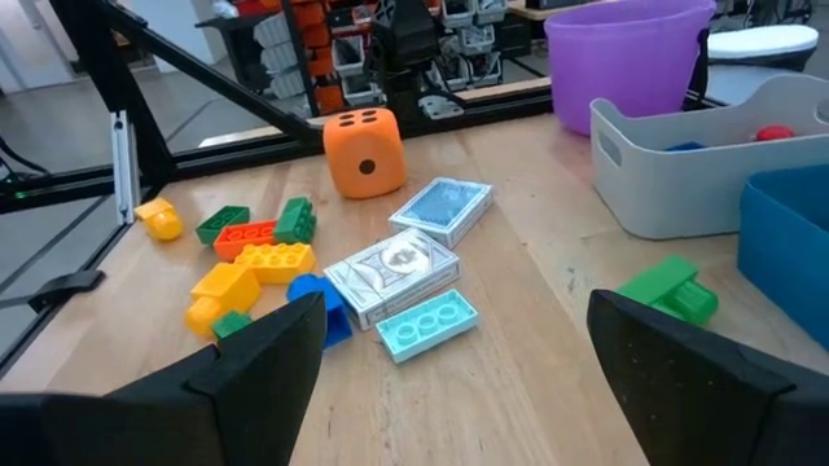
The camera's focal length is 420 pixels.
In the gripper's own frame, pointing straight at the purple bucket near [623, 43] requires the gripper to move up.
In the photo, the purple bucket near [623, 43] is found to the right of the gripper.
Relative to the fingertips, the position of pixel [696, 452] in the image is lower.
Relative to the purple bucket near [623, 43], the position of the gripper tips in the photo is lower.
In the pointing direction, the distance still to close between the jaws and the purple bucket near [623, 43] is 382 mm.
